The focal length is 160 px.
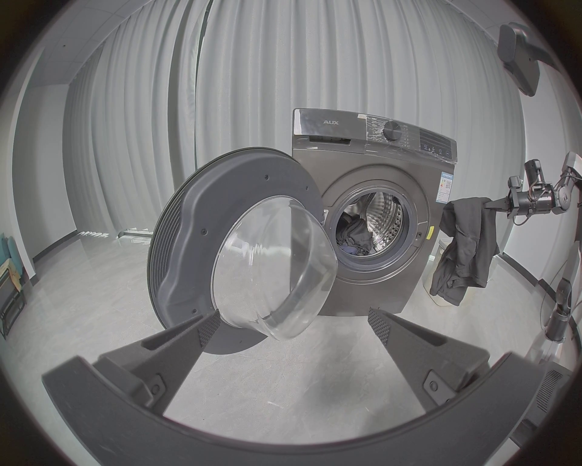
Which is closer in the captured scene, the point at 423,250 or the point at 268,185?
the point at 268,185

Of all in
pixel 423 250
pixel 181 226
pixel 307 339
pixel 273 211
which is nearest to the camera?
pixel 181 226

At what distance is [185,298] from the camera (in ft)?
0.591

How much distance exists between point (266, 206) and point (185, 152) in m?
1.113

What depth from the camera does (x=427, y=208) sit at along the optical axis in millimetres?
457

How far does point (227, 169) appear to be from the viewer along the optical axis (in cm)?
19.1

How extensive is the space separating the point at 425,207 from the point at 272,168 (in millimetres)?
558

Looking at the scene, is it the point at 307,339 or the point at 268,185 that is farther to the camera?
the point at 307,339

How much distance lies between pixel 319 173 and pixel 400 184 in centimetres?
27.7

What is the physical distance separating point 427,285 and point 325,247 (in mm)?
990

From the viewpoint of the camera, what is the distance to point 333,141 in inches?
16.28

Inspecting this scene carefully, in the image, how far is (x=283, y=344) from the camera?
580 millimetres

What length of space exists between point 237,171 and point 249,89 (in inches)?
39.88

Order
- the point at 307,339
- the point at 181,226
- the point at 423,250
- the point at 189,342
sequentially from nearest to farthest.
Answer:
1. the point at 189,342
2. the point at 181,226
3. the point at 423,250
4. the point at 307,339

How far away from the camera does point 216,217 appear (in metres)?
0.195

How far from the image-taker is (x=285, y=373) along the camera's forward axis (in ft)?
1.513

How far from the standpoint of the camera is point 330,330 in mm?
643

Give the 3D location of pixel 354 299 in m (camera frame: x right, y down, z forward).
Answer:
(0.282, 0.302, 0.640)

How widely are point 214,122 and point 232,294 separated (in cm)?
112.8

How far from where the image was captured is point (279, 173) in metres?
0.266

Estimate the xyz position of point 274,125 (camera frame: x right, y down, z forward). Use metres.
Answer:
(-0.101, -0.671, 0.875)

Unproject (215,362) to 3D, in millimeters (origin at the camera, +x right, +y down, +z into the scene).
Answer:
(-296, 514, 471)

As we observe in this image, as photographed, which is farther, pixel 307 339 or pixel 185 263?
pixel 307 339
